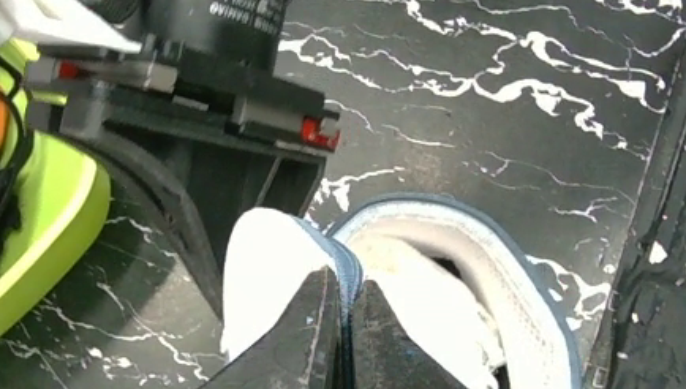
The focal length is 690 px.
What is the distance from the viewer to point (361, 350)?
10.0 centimetres

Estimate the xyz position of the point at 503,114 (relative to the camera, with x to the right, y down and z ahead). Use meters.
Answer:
(0.115, -0.057, 0.488)

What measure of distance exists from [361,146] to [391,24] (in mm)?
103

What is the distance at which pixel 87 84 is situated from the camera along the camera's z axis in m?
0.212

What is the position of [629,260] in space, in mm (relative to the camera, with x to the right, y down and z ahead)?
(188, 43, 444)

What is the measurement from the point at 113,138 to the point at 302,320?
12.7 cm

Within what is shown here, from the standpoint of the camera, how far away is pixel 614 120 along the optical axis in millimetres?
476

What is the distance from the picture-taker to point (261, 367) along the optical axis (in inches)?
3.63

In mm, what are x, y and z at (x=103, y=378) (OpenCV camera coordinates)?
(-160, 123, 456)

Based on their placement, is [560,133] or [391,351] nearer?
[391,351]

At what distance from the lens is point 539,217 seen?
1.503ft

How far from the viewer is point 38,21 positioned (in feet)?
0.650

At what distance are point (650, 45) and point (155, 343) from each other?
0.408 meters

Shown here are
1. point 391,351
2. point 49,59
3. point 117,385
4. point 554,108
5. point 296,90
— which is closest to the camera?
point 391,351

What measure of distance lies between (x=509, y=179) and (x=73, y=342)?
319 millimetres

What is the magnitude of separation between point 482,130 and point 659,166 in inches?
4.80

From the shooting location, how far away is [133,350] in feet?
1.511

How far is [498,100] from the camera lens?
1.613 feet

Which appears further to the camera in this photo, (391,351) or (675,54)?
(675,54)

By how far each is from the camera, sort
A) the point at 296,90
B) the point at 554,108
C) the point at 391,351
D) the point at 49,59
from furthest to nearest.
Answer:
the point at 554,108
the point at 296,90
the point at 49,59
the point at 391,351

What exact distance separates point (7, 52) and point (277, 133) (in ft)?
1.219

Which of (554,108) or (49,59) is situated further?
(554,108)

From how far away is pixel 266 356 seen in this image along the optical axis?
0.096 metres
